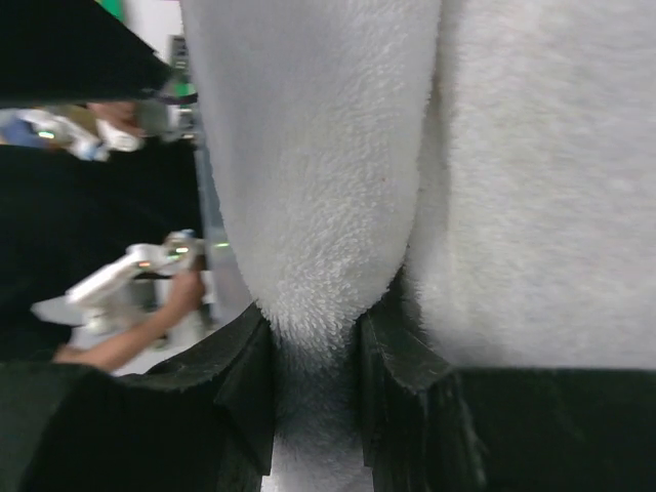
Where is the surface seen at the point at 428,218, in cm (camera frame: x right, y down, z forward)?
(2.7, -0.7, 11.8)

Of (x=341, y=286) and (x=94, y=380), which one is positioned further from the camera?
(x=341, y=286)

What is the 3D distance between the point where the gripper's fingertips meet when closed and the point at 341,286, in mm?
41

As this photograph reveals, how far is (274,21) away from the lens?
3.92 inches

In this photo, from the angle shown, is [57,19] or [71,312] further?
[71,312]

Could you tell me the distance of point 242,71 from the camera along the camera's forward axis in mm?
106

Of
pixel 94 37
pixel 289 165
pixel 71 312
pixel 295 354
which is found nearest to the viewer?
pixel 295 354

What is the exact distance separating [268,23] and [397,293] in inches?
3.32

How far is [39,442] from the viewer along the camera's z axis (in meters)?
0.03

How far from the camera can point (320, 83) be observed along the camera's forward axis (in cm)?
10.0

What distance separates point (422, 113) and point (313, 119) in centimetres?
2.9

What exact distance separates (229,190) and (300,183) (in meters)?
0.03

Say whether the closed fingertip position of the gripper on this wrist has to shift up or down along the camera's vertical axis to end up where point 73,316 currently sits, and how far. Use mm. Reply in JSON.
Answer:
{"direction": "down", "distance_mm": 190}

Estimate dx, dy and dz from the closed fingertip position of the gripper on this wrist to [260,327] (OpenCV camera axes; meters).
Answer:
(-0.014, 0.003, -0.044)

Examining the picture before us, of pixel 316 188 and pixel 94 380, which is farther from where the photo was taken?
pixel 316 188

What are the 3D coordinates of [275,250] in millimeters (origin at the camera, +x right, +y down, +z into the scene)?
(-17, 2, 112)

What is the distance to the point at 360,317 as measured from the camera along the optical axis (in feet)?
0.37

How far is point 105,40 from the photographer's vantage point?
0.423 ft

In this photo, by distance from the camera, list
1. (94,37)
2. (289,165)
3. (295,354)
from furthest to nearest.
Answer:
(94,37) > (289,165) > (295,354)

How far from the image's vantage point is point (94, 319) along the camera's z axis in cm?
116.9

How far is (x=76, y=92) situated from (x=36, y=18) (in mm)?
24

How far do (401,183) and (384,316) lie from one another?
3.7cm

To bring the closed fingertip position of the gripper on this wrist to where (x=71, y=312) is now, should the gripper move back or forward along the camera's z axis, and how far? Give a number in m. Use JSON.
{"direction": "forward", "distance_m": 0.995}

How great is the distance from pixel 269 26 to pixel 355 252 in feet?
0.20

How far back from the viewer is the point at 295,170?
10.5cm

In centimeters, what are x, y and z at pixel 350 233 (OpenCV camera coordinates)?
(0.4, -0.3, 10.7)

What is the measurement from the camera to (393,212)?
0.355ft
